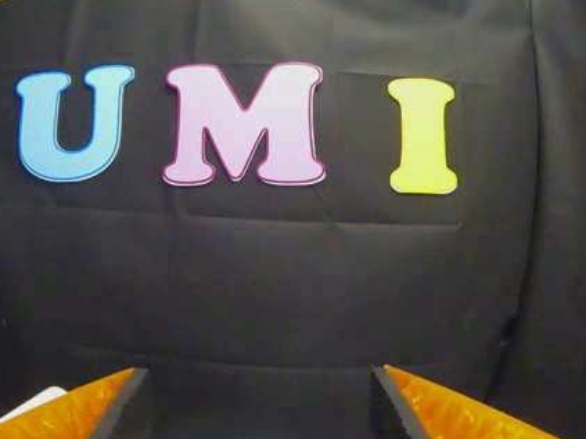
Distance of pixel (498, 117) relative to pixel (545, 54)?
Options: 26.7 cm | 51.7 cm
26.7 cm
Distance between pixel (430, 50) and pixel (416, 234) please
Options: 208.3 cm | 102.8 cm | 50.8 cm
50.8 cm
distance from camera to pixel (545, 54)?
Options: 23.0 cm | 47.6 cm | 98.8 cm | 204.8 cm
98.8 cm
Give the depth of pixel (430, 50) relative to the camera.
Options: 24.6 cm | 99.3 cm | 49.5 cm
99.3 cm
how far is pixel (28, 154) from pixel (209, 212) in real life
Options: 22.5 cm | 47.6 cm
47.6 cm
